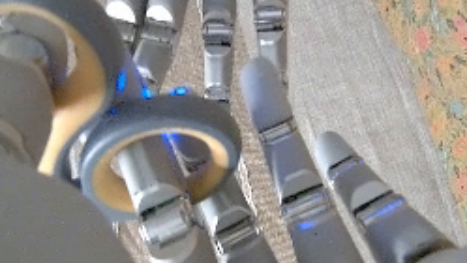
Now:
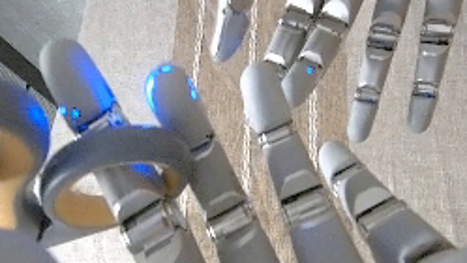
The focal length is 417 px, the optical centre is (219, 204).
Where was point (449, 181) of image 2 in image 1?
[360, 105]
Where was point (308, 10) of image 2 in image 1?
moved
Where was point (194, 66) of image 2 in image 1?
hidden
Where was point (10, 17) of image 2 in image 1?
out of view
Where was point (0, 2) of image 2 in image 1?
out of view
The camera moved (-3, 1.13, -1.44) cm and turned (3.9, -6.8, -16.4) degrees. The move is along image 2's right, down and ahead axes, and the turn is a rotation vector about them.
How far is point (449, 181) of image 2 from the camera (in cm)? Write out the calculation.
In image 1: (360, 105)
Lens distortion: small, but non-square pixels can throw off triangulation
Depth by eye ~ 57.2 cm
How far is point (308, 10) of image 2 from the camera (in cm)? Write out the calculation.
In image 1: it moved, so can't triangulate
Depth by eye ~ 24.4 cm
